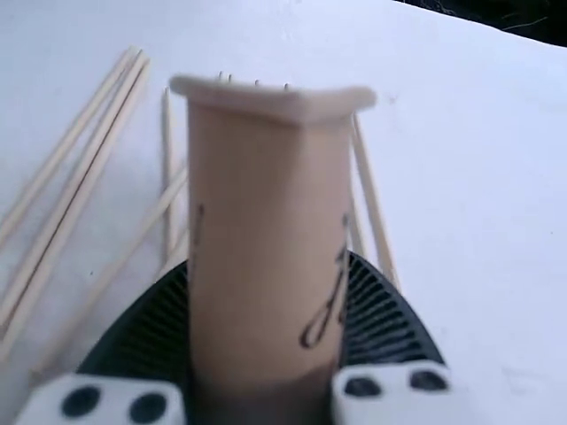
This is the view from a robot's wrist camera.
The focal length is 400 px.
What's the camera's distance to the squashed paper cup at (266, 221)?
Approximately 7.7 centimetres
Say the depth of the point at (140, 132).
Approximately 25.9 centimetres
please estimate depth for the point at (361, 151)
Approximately 30.1 centimetres
What's the camera depth reading for the point at (556, 158)?
Approximately 36.1 centimetres
What is the true 3D distance from the squashed paper cup at (266, 221) to the point at (439, 182)?
Approximately 25.7 centimetres
Tell me the distance from the camera to the point at (505, 297).
Approximately 25.8 centimetres
How far apart are the point at (505, 297) and the point at (260, 287) in real space, point to point?
Approximately 23.7 centimetres
